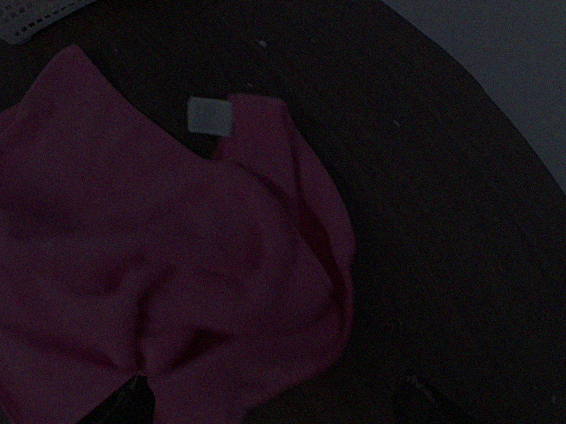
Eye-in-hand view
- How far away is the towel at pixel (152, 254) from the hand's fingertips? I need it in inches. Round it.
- The gap between the jaw tips and the towel at pixel (152, 254) is about 4 inches.
